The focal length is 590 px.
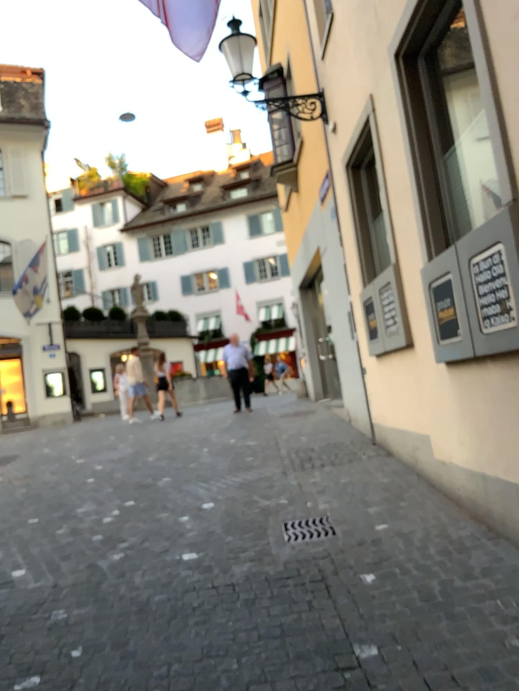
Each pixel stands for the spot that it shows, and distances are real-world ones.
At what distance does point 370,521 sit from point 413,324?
5.20ft

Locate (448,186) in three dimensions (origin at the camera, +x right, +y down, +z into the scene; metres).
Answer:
(1.35, -1.07, 4.13)

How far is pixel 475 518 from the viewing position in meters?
3.96

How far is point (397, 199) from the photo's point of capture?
4656 millimetres

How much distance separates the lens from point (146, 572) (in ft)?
12.1

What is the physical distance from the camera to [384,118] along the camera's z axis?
470cm

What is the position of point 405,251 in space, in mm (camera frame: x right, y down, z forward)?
(1178, -697, 4680)

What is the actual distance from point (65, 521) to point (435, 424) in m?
3.12

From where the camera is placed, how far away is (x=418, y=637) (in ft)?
8.79

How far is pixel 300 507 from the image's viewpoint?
15.9 ft

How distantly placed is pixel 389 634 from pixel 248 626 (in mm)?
689

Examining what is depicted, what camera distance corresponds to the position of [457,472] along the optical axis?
4.22m

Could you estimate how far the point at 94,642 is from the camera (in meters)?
2.87

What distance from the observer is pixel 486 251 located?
3186 millimetres

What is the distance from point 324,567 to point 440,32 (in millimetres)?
3627

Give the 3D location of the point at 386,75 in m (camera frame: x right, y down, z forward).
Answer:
(0.98, -2.00, 4.46)

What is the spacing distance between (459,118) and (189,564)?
356 cm

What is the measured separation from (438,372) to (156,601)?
251 centimetres
